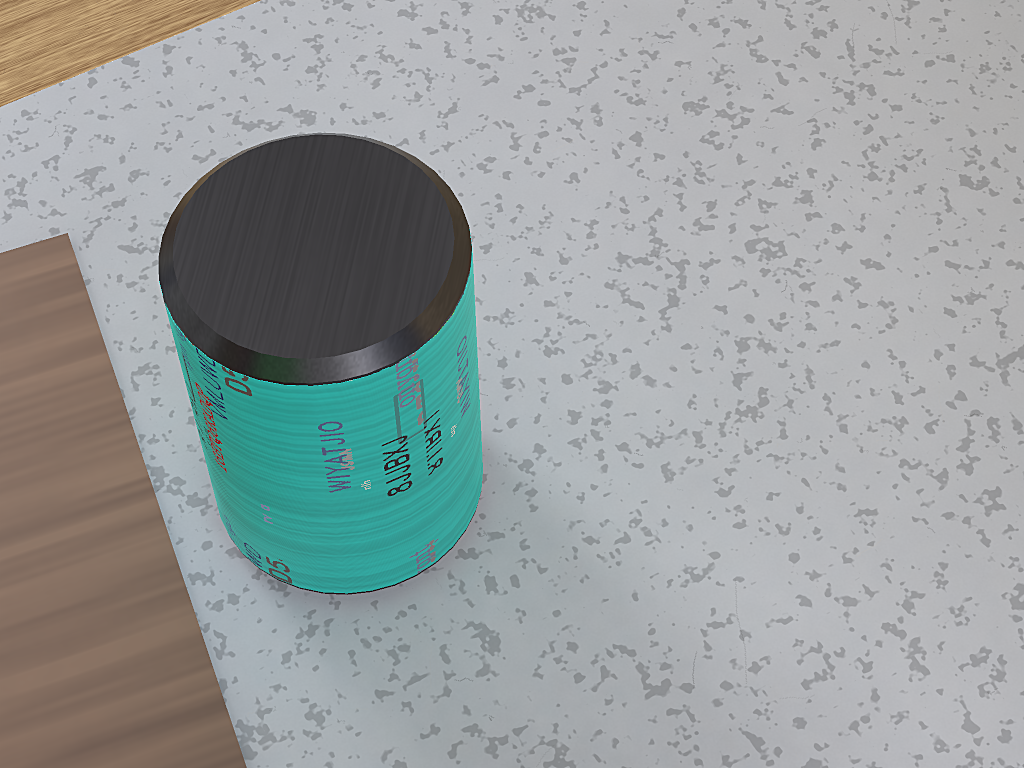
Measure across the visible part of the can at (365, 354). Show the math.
True size ≈ 7.1 cm
Edge pixels: (190, 400), (475, 326)
Size in pixels = √((475 - 190)² + (400 - 326)²) = 294 px
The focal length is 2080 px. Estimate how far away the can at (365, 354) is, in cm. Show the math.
Depth = focal length × true size / size in pixels = 2080 × 7.1 / 294 = 50.2 cm
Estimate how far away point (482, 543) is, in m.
0.567
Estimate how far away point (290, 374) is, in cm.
46.9
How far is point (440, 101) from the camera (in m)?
0.655
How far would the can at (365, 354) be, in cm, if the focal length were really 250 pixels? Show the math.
Depth = focal length × true size / size in pixels = 250 × 7.1 / 294 = 6.0 cm
